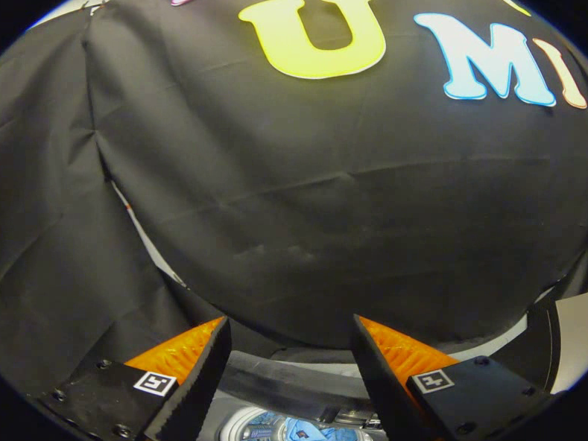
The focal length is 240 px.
Question: Camera-to-spot at pixel [190, 273] range? Answer in a sentence.
Answer: Relative to the camera, the spot at pixel [190, 273] sits at a depth of 695 millimeters.

Question: From this vantage point, how far off is the spot at pixel [381, 202]? Answer in a sentence.
Answer: The z-distance from the camera to the spot at pixel [381, 202] is 602 millimeters.

Question: What distance is the spot at pixel [229, 249] from the camera at? Answer in a sentence.
Answer: The spot at pixel [229, 249] sits 677 millimeters from the camera.

Question: How distant is the spot at pixel [190, 273] from the spot at pixel [294, 185]? Answer in a sentence.
Answer: The direct distance between the spot at pixel [294, 185] and the spot at pixel [190, 273] works out to 442 millimeters.

Question: Is it the case that the spot at pixel [472, 89] is closer to the camera than the spot at pixel [408, 226]? (Y/N)
Answer: Y

Question: I'd like the distance from the camera to the spot at pixel [171, 311]. Answer in a sentence.
Answer: By my estimate, the spot at pixel [171, 311] is 653 millimeters from the camera.

